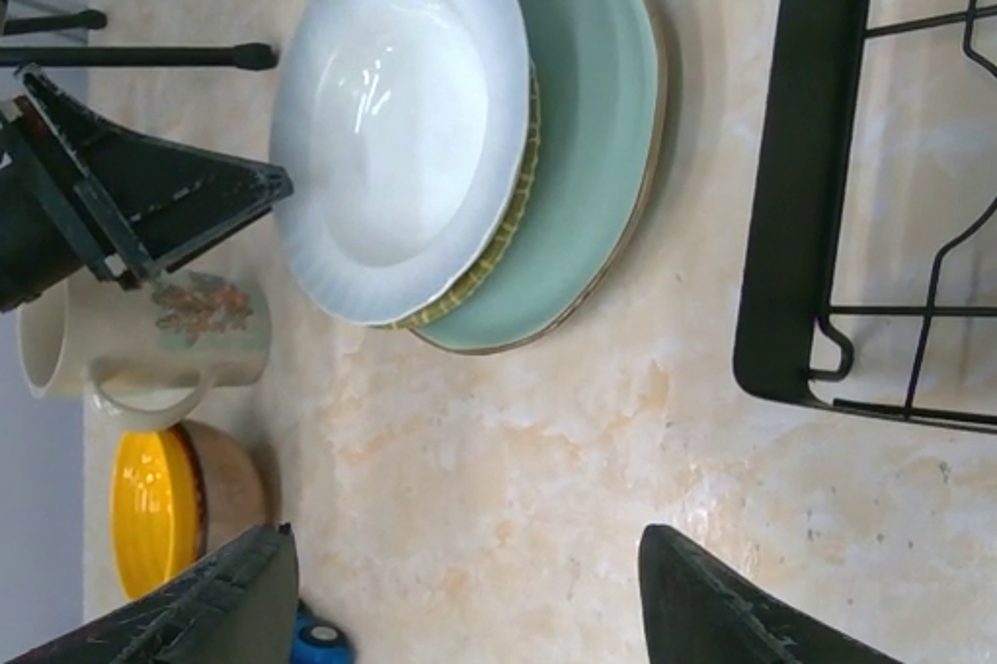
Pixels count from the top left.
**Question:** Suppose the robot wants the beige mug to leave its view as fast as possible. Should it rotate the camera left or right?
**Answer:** right

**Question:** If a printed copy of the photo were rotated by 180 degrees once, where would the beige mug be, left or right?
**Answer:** right

